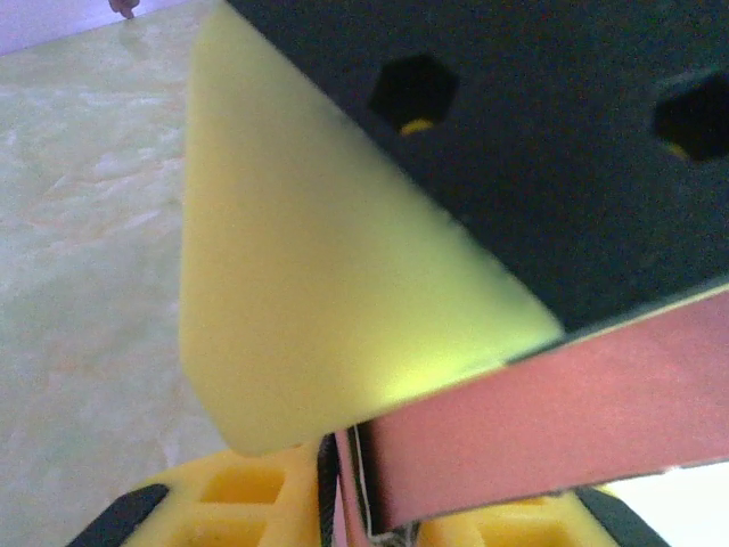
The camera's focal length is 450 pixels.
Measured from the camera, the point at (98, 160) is 280 mm away.
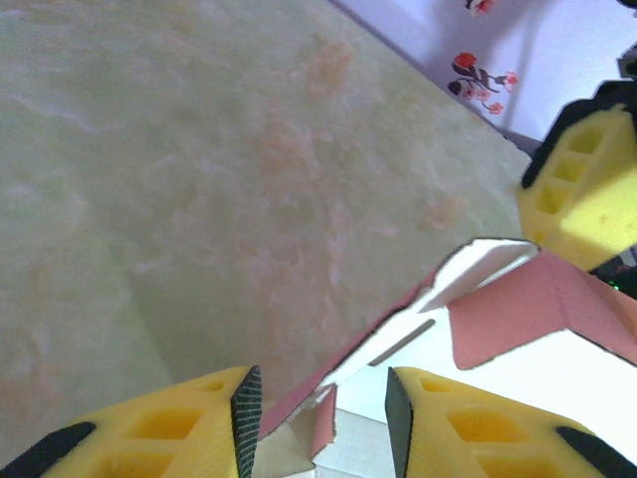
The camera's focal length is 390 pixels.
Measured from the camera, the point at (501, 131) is 652 mm away.
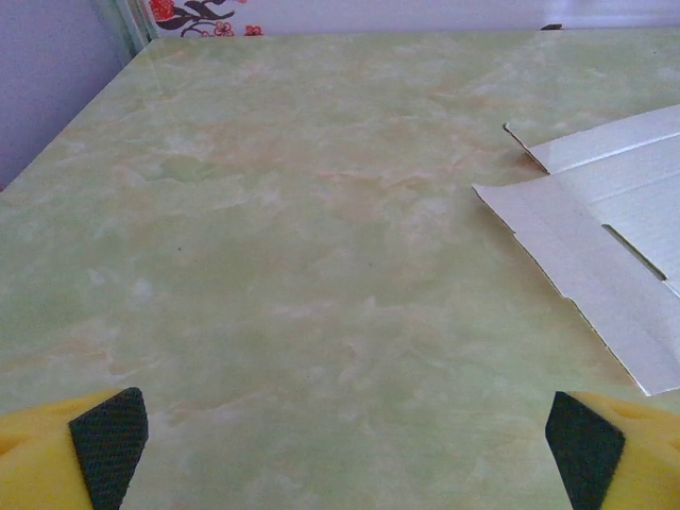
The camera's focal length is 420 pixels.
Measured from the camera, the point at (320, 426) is 160 mm away.
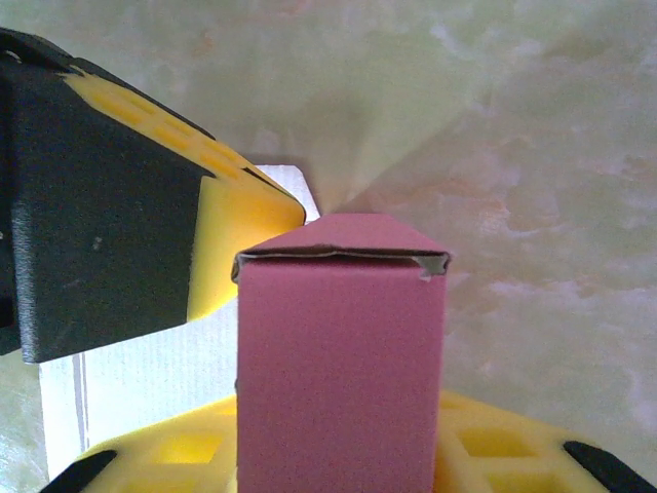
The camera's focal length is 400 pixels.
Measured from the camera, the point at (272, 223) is 99 mm away.
